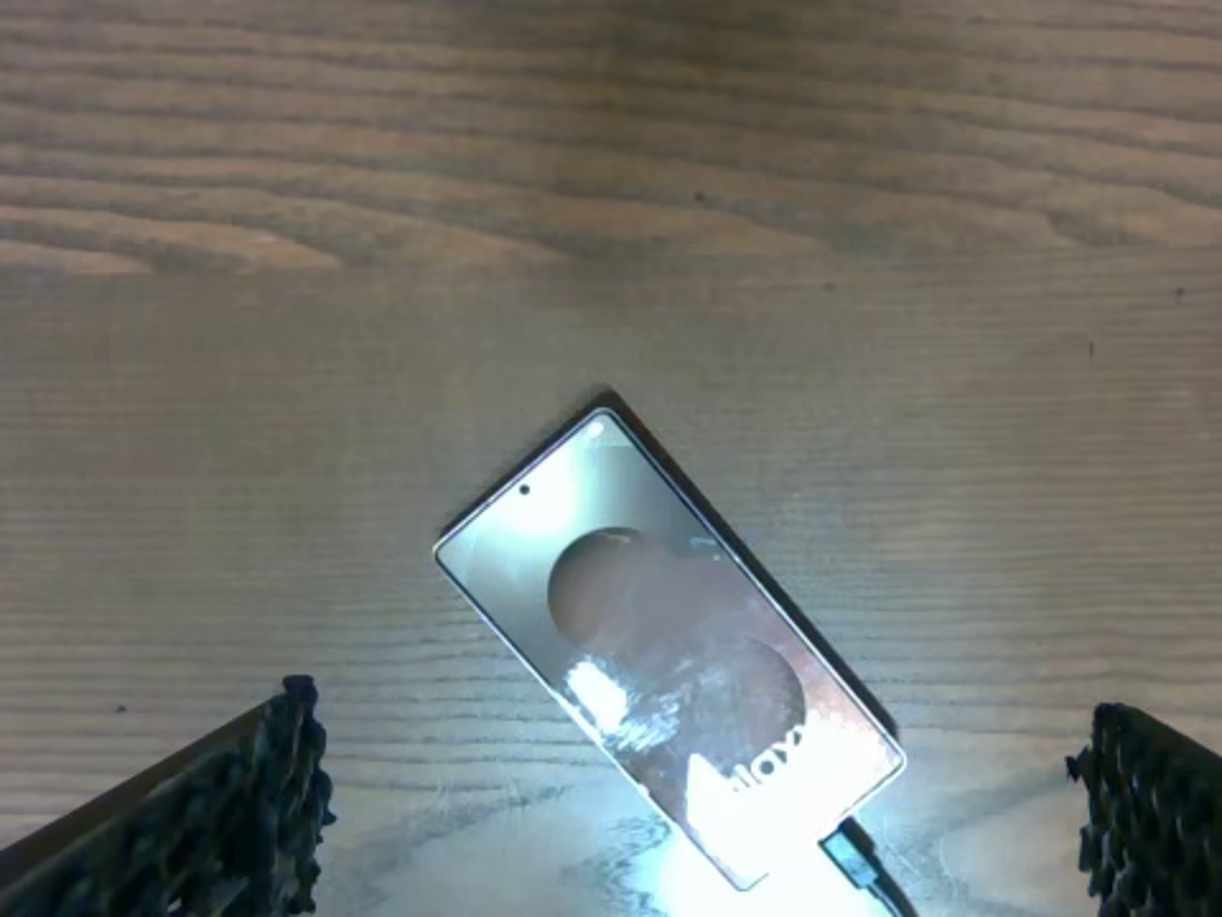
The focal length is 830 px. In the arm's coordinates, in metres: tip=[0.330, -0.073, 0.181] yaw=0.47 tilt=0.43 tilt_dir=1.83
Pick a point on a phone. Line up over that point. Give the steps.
Phone: at (627, 597)
Spot straight below the gripper: (671, 540)
Gap right in the image: about -0.015 m
Gap up in the image: about -0.019 m
Image right, in the arm's axes = (cos(yaw), sin(yaw)) = (cos(0.47), sin(0.47)) = (0.892, 0.453)
Image up, in the arm's axes = (-sin(yaw), cos(yaw)) = (-0.453, 0.892)
Move = gap right * image right + gap up * image up = -0.015 * (0.892, 0.453) + (-0.019) * (-0.453, 0.892) = (-0.005, -0.024) m
New position = tip + move = (0.330, -0.073) + (-0.005, -0.024) = (0.325, -0.097) m
Distance to move = sqrt((-0.005)^2 + (-0.024)^2) = 0.025 m
Lined up before the move (within 0.02 m)? 0.025 >= 0.02, so no
